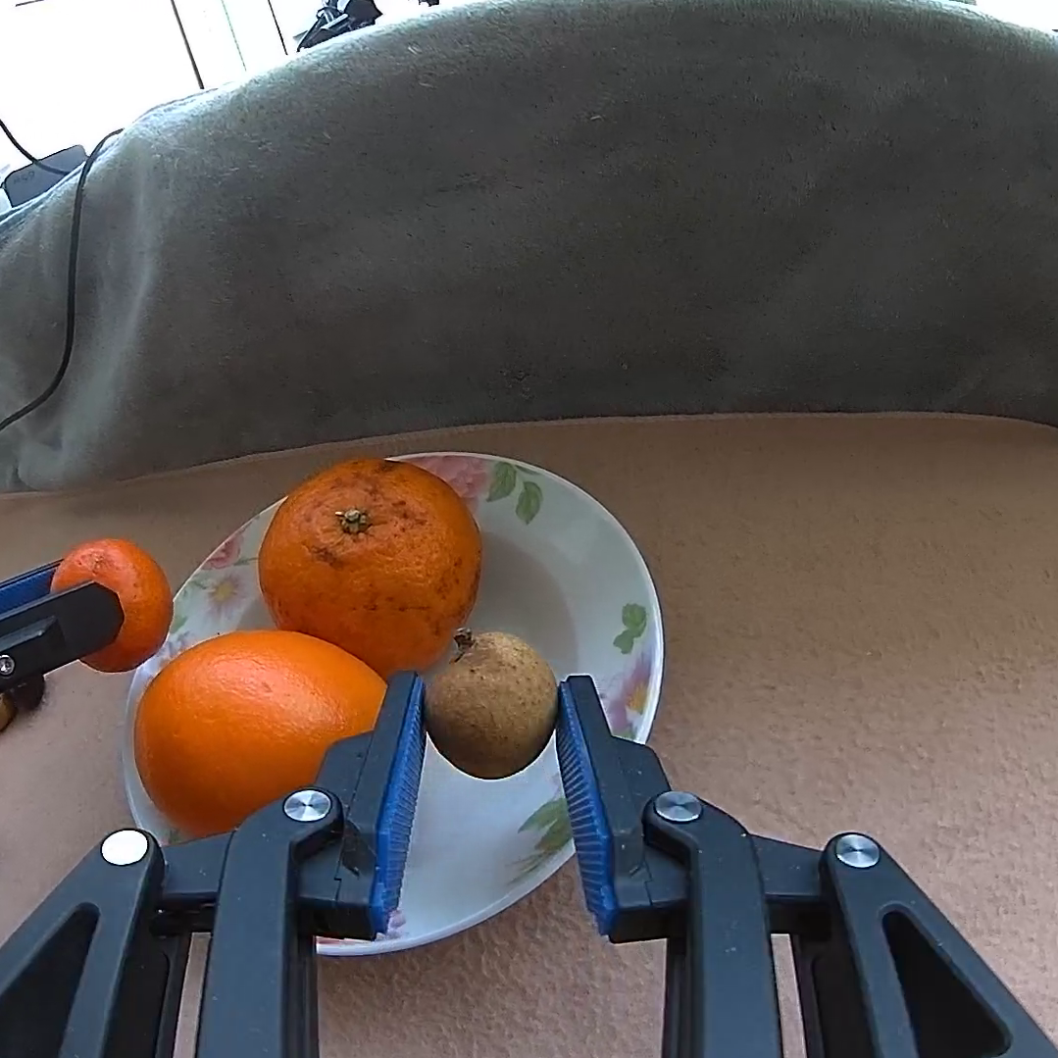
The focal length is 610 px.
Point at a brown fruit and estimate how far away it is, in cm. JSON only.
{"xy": [493, 700], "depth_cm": 11.0}
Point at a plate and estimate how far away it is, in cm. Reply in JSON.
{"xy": [565, 580], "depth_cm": 19.1}
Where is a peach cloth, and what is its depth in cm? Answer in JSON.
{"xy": [930, 638], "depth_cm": 15.5}
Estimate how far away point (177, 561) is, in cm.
27.5
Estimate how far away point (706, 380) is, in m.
0.227
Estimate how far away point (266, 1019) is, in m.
0.042
